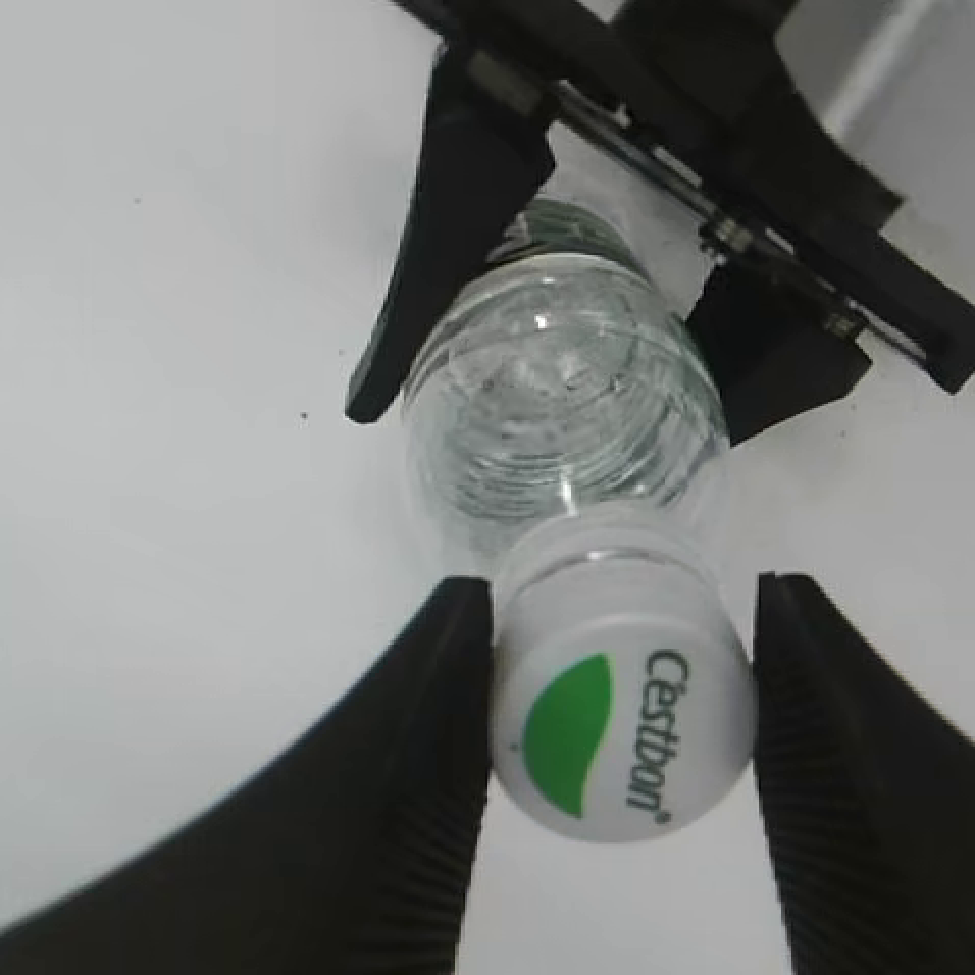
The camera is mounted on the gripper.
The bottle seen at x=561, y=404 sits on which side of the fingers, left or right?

left

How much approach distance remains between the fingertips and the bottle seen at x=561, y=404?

about 6.4 centimetres

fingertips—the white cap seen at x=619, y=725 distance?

about 0.9 centimetres

